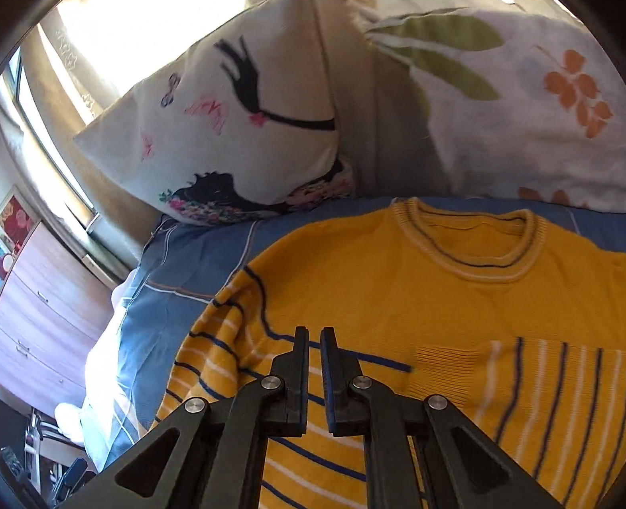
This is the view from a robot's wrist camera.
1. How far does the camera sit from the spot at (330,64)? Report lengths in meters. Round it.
About 0.19 metres.
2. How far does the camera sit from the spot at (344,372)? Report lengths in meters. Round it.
About 0.08 metres.
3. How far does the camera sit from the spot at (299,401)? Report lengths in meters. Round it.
About 0.06 metres.
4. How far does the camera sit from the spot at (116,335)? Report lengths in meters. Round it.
About 0.34 metres.
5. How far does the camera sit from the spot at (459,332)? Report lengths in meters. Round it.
About 0.14 metres.
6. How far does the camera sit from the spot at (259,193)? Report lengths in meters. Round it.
About 0.26 metres.
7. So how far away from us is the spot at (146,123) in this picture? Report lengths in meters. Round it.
About 0.18 metres.
